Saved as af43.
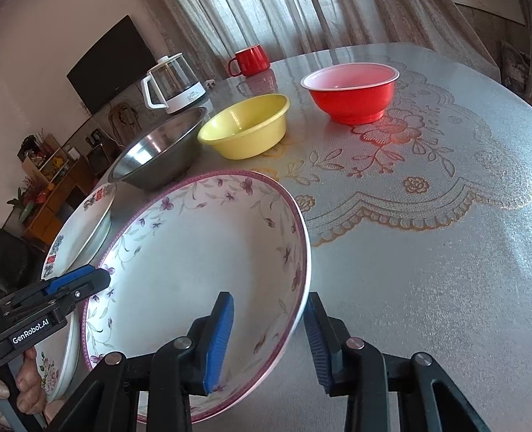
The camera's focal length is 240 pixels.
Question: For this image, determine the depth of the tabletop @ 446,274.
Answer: It's 10.5 cm away.

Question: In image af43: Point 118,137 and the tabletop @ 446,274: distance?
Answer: Around 269.1 cm, point to point.

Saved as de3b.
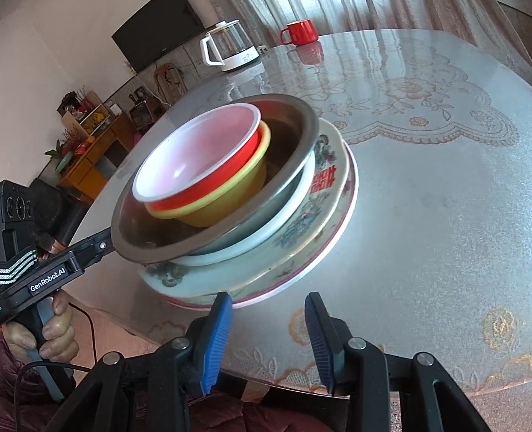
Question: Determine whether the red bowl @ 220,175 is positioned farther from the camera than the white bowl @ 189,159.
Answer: no

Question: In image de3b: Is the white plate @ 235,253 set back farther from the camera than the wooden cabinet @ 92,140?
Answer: no

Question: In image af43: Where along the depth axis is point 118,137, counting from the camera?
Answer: Somewhere near 204.5 cm.

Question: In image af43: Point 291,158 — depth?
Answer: The depth is 23.2 cm.

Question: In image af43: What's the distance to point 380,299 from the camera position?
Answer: That's 11.4 cm.

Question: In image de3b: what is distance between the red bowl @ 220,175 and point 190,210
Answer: Somewhere around 2.8 cm.

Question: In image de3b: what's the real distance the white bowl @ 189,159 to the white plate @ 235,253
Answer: About 12.1 cm.

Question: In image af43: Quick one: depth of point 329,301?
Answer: Close to 12.5 cm.

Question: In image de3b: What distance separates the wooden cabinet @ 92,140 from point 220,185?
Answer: They're about 313.9 cm apart.

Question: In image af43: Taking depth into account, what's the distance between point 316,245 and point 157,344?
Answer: Just about 13.2 cm.

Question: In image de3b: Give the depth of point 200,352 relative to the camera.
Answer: The camera is 6.8 cm from point 200,352.

